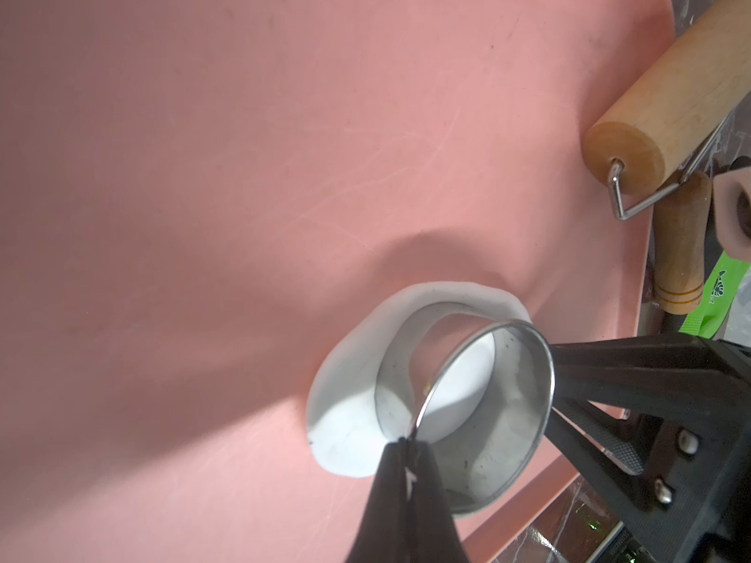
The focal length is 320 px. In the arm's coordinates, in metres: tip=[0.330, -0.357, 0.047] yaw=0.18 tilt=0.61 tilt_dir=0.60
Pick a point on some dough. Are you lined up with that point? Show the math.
Dough: pixel (343, 429)
Going straight down, the gripper lands at: (371, 415)
Offset right in the image ≈ -0.008 m
Offset up in the image ≈ -0.005 m
Image right, in the arm's axes = (cos(yaw), sin(yaw)) = (cos(0.18), sin(0.18)) = (0.984, 0.179)
Image up, in the arm's axes = (-sin(yaw), cos(yaw)) = (-0.179, 0.984)
Move = offset right × image right + offset up × image up = -0.008 × (0.984, 0.179) + (-0.005) × (-0.179, 0.984) = (-0.007, -0.006) m
New position = tip + move = (0.330, -0.357) + (-0.007, -0.006) = (0.323, -0.363) m
Length of the move = √((-0.007)² + (-0.006)²) = 0.009 m
Lined up (within 0.02 m)? 0.009 < 0.02, so yes
